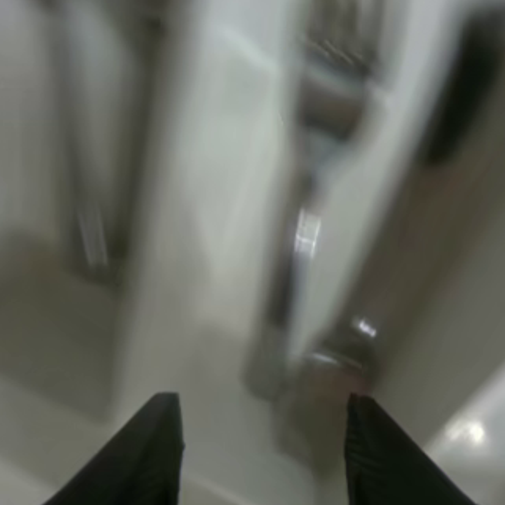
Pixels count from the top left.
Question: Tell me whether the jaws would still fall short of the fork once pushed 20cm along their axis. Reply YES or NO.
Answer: NO

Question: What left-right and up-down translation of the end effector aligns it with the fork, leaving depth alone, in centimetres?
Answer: 2.5cm right / 5.4cm up

